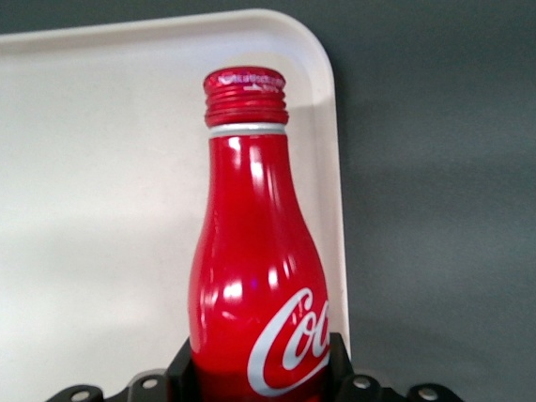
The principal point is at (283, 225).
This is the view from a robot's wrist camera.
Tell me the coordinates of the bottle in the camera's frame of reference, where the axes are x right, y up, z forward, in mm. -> (-8, -21, 112)
